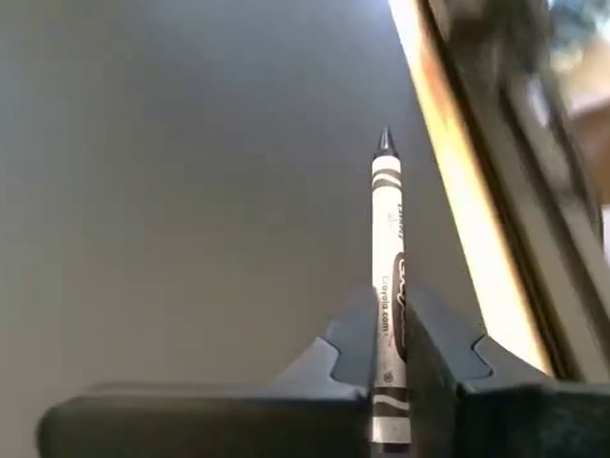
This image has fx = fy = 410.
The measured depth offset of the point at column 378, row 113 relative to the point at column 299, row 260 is 23 mm.
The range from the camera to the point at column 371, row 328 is 76 mm.
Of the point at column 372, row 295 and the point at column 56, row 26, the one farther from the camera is the point at column 56, row 26.
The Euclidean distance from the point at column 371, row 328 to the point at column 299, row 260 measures 67 mm.
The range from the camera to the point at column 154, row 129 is 186 mm.
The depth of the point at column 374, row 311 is 84 mm.
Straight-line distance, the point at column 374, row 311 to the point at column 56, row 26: 258 mm.
